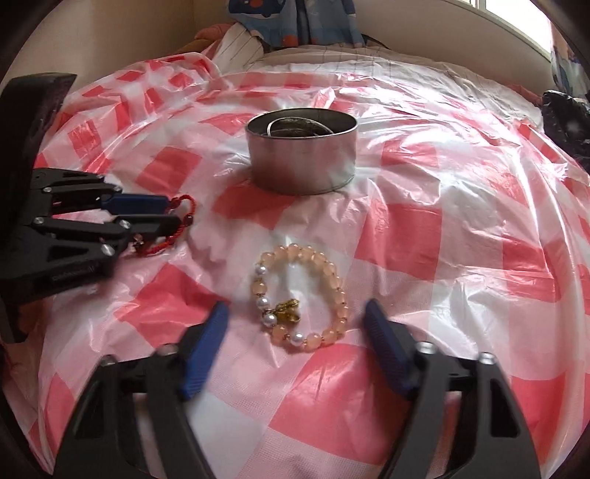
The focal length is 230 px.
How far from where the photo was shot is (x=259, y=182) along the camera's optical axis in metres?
0.182

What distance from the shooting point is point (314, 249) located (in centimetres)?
13.8

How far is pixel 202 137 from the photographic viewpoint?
8.41 inches

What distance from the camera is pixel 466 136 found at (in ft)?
0.692

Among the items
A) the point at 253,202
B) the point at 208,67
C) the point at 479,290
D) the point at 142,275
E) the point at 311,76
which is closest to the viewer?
the point at 479,290

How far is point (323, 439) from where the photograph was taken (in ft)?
0.212

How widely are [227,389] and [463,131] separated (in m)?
0.367

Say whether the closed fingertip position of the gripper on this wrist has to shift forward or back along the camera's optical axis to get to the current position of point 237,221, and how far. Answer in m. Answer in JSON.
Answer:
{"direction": "forward", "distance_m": 0.028}

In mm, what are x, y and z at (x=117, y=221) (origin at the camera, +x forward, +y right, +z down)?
(112, -115, -17)

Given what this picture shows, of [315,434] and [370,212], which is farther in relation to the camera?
[370,212]

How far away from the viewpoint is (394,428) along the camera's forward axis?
0.067 m

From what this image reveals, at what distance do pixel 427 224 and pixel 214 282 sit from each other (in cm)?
14.4

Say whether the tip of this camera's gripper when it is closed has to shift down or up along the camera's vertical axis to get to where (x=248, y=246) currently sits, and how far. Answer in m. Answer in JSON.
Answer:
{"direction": "up", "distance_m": 0.037}

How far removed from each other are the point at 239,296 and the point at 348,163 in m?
0.129

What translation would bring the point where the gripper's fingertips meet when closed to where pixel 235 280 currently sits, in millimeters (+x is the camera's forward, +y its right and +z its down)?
(0, -37, -17)

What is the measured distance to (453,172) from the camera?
161mm

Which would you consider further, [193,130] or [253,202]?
[193,130]

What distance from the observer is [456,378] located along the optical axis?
0.184 feet

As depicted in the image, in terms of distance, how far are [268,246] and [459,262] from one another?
125mm

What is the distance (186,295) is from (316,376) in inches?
3.45

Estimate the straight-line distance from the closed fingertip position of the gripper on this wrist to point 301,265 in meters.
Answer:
0.026

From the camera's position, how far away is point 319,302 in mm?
118

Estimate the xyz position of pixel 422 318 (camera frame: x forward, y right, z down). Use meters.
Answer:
(0.103, 0.066, 0.038)

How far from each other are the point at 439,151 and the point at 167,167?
27.9cm

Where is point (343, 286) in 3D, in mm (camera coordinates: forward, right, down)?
(123, 26, 22)

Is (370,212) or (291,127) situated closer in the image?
(370,212)

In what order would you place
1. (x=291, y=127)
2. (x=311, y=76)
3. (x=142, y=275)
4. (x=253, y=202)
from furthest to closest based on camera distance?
(x=311, y=76)
(x=291, y=127)
(x=253, y=202)
(x=142, y=275)
